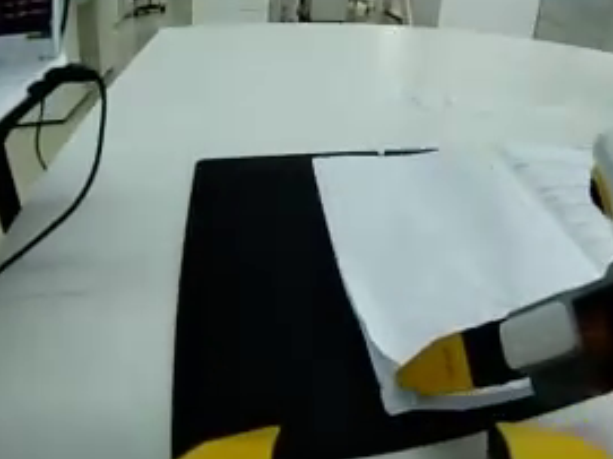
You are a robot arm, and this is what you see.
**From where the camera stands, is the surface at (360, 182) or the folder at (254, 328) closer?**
folder at (254, 328)

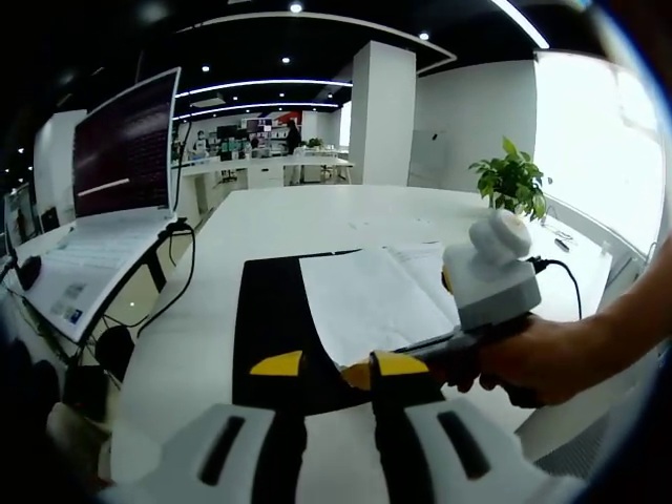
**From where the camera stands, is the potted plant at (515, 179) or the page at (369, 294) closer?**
page

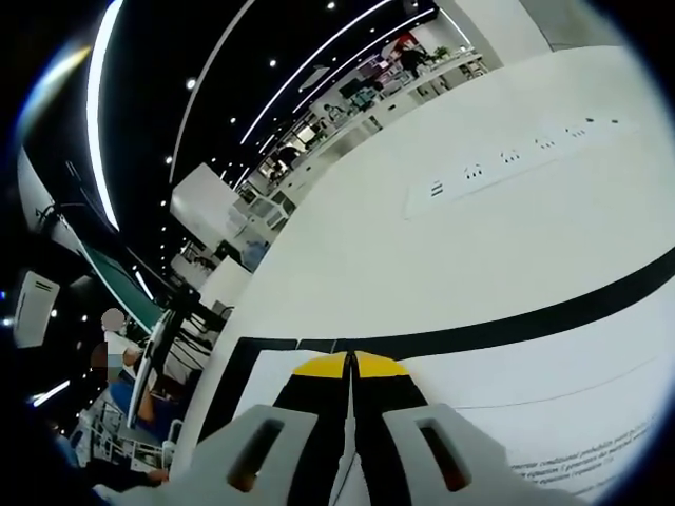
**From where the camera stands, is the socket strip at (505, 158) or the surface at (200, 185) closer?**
socket strip at (505, 158)

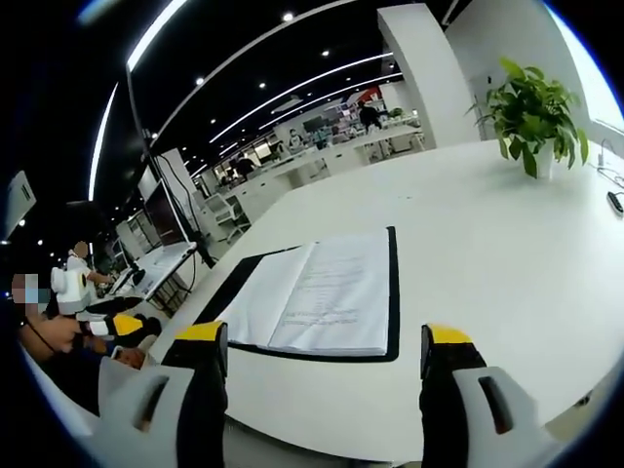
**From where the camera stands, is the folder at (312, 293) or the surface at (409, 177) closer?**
folder at (312, 293)

